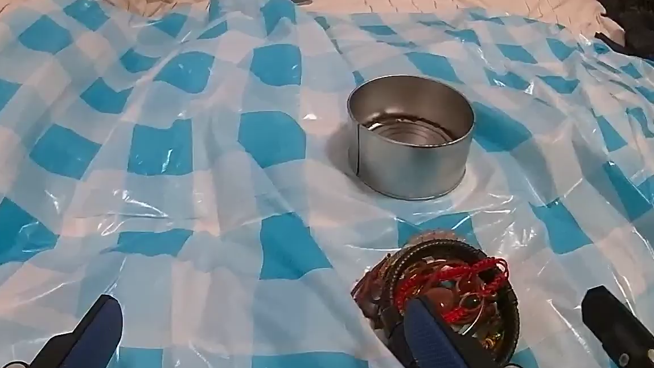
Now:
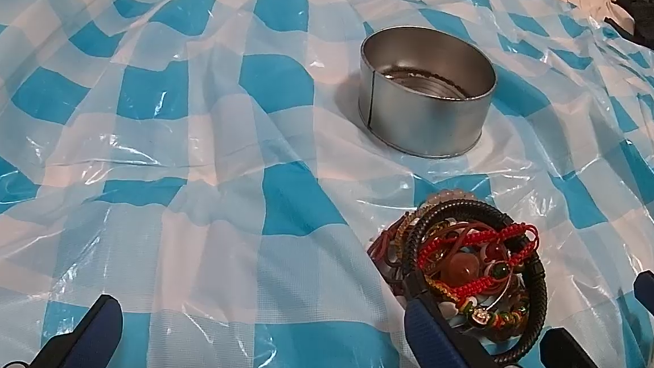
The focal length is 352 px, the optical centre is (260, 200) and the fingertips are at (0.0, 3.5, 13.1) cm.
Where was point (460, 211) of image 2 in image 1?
[437, 250]
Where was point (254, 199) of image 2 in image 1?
[252, 247]
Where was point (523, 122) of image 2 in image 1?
[507, 156]
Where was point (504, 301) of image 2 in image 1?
[480, 328]
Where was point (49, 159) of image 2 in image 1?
[67, 212]
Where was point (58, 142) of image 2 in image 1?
[74, 195]
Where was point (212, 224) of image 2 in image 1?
[214, 271]
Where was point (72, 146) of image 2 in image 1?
[87, 200]
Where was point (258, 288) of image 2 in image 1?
[254, 325]
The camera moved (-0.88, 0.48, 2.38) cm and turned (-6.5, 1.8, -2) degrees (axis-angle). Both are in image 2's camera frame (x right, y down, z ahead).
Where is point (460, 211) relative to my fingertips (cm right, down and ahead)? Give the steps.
In image 1: (437, 250)
Lens distortion: too large to triangulate
Depth: about 14.7 cm
Right of the camera: about 9.4 cm
Down from the camera: about 0.5 cm
From the fingertips = (right, down, depth) - fingertips = (9.4, 0.5, 14.7) - (0.0, 3.5, 13.1) = (9.4, -3.0, 1.6) cm
Would the fingertips close on that exact spot? no
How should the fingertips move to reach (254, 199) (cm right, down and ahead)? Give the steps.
In image 1: (252, 247)
Lens distortion: small
Corrected for the turn = (252, 247) rotated by (6.5, -1.8, 2) degrees = (240, 206)
Disparity in x = 240 - 254 = -14 px
Pixels from centre = 240 - 260 = -20 px
Depth = (focal length * move right - pixels from centre * move ahead) / disparity = (352 * (-0.88) - (-20) * 2.38) / (-14) = (-309.76 - (-47.6)) / (-14) = -262.16 / (-14) = 18.7 cm
Right of the camera = (x - centre x) * depth / focal length = (254 - 260) * 18.7 / 352 = -0.3 cm
Down from the camera = (y - centre y) * depth / focal length = (199 - 200) * 18.7 / 352 = -0.1 cm
From the fingertips = (right, down, depth) - fingertips = (-0.3, -0.1, 18.7) - (0.0, 3.5, 13.1) = (-0.3, -3.6, 5.6) cm
Would the fingertips close on that exact spot? no
